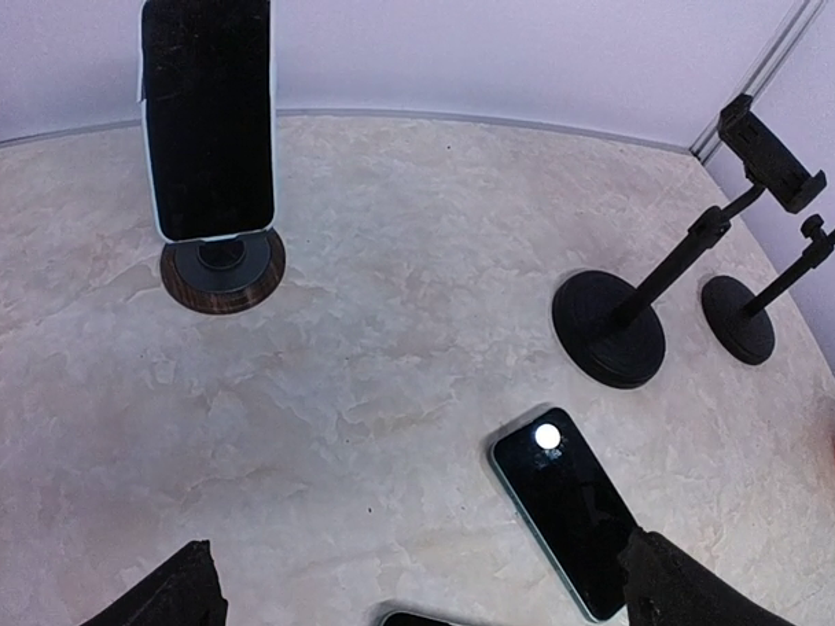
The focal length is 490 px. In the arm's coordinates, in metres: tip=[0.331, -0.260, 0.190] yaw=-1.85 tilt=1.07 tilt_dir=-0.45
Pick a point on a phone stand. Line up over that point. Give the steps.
Phone stand: pixel (606, 323)
Spot straight below the gripper: (329, 596)
Error right in the image: about 0.211 m
Error up in the image: about 0.205 m
Image right, in the arm's axes = (cos(yaw), sin(yaw)) = (cos(-1.85), sin(-1.85)) = (-0.276, -0.961)
Image up, in the arm's axes = (-sin(yaw), cos(yaw)) = (0.961, -0.276)
Move = error right * image right + error up * image up = 0.211 * (-0.276, -0.961) + 0.205 * (0.961, -0.276) = (0.139, -0.259) m
New position = tip + move = (0.331, -0.260) + (0.139, -0.259) = (0.470, -0.519) m
Length of the move = sqrt(0.139^2 + (-0.259)^2) = 0.294 m
Lined up before the move (within 0.02 m)? 0.294 >= 0.02, so no
